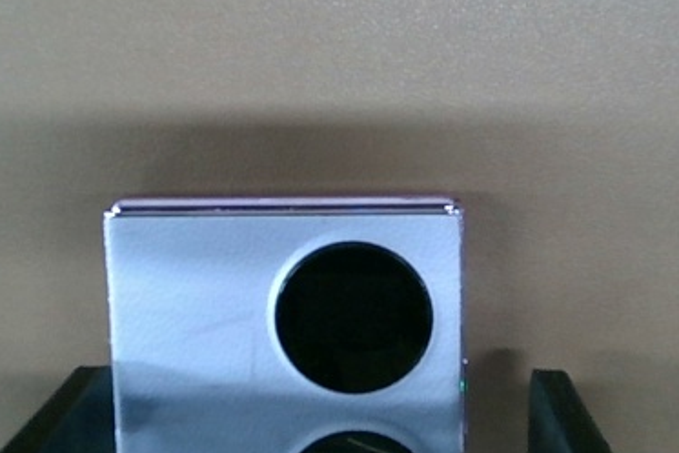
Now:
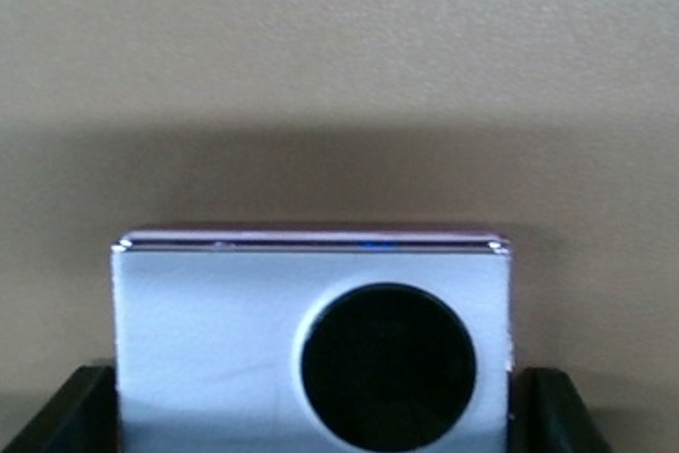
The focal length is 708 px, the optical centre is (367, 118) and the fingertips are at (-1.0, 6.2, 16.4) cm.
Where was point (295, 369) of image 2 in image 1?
[270, 321]
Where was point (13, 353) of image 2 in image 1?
[15, 331]
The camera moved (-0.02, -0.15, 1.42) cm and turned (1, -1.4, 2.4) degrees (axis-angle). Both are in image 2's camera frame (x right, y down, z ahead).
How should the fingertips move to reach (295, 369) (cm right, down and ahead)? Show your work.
In image 1: (270, 321)
Lens distortion: small
Corrected for the turn = (270, 321) rotated by (-1, 1.4, -2.4) degrees = (296, 337)
Shift in y = 337 − 369 = -32 px
Pixels from centre = 337 − 118 = 219 px
Depth = (focal length × move down − pixels from centre × move ahead) / shift = (708 × (-0.15) − 219 × 1.42) / (-32) = (-106.2 − 310.98) / (-32) = -417.18 / (-32) = 13.0 cm
Right of the camera = (x − centre x) × depth / focal length = (295 − 367) × 13.0 / 708 = -1.3 cm
Down from the camera = (y − centre y) × depth / focal length = (369 − 118) × 13.0 / 708 = 4.6 cm
From the fingertips = (right, down, depth) − fingertips = (-1.3, 4.6, 13.0) − (-1.0, 6.2, 16.4) = (-0.3, -1.6, -3.4) cm
Is that point where the fingertips would close? no
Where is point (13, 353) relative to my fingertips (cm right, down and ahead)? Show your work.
In image 1: (15, 331)
Lens distortion: small
Corrected for the turn = (15, 331) rotated by (-1, 1.4, -2.4) degrees = (44, 356)
Shift in x = 44 − 13 = 31 px
Pixels from centre = 44 − 367 = -323 px
Depth = (focal length × move right − pixels from centre × move ahead) / shift = (708 × (-0.02) − (-323) × 1.42) / 31 = (-14.16 − (-458.66)) / 31 = 444.5 / 31 = 14.3 cm
Right of the camera = (x − centre x) × depth / focal length = (13 − 367) × 14.3 / 708 = -7.1 cm
Down from the camera = (y − centre y) × depth / focal length = (353 − 118) × 14.3 / 708 = 4.7 cm
From the fingertips = (right, down, depth) − fingertips = (-7.1, 4.7, 14.3) − (-1.0, 6.2, 16.4) = (-6.1, -1.5, -2.1) cm
Is that point where the fingertips would close? no
